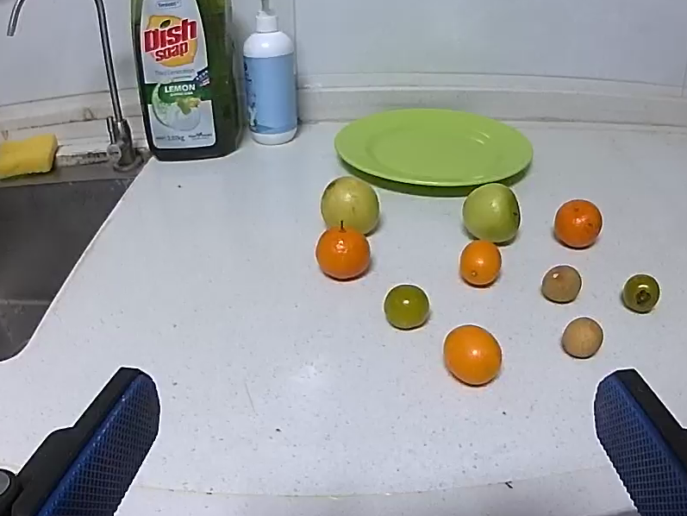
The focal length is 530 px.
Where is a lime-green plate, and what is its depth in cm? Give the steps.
Position in the image: (437, 147)
Edges: (335, 140), (531, 155)
Size in pixels = sqrt((531 - 335)^2 + (155 - 140)^2) = 197 px
True size ≈ 21.9 cm
Depth = focal length * true size / size in pixels = 530 * 21.9 / 197 = 58.9 cm
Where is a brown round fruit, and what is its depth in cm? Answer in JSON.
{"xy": [562, 284], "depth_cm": 36.0}
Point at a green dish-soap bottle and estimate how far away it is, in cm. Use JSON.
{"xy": [178, 8], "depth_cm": 50.1}
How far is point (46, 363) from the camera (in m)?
0.30
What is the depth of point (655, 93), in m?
0.71
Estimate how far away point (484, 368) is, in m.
0.29
